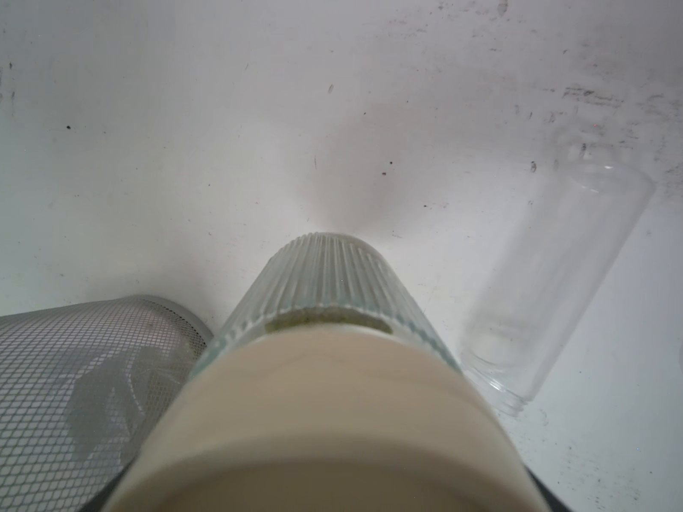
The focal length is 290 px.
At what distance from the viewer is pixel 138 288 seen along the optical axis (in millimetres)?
281

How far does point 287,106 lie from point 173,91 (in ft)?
0.377

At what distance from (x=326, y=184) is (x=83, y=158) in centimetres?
25.2

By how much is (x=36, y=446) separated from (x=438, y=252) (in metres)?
0.276

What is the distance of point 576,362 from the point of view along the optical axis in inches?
10.20

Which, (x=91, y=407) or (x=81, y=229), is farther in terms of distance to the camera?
(x=81, y=229)

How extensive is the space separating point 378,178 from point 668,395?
299 mm

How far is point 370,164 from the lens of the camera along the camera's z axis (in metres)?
0.262

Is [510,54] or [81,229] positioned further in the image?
[81,229]

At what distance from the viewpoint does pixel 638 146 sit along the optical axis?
0.814ft

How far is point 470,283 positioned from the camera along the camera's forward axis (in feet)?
0.857

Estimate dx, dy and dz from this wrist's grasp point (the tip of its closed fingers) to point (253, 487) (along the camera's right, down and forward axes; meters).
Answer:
(-0.009, -0.018, -0.053)

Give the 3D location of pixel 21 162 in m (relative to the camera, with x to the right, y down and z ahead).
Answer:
(-0.336, -0.091, 0.284)

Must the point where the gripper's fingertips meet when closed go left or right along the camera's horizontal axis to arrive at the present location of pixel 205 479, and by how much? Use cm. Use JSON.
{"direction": "left", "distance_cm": 1.6}

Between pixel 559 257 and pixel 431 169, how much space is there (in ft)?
0.424

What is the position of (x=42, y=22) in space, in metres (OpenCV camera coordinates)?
(-0.305, -0.220, 0.275)

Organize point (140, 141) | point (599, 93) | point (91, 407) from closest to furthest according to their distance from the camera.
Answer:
point (91, 407) → point (599, 93) → point (140, 141)

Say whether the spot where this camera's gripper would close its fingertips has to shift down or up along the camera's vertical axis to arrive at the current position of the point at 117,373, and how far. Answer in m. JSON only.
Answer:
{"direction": "down", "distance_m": 0.019}

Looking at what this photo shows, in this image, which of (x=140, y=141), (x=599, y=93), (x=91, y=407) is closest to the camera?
(x=91, y=407)

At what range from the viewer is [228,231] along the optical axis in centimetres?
27.3

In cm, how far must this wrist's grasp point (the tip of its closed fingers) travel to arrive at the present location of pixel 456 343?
20.1

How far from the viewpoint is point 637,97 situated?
0.247 metres

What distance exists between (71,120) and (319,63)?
10.15 inches

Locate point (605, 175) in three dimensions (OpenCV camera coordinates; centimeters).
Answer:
(22.0, -6.3, 25.1)

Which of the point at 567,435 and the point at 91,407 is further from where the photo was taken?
the point at 567,435

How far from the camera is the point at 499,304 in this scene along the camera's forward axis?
0.261 metres

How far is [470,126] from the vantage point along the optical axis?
0.838 ft
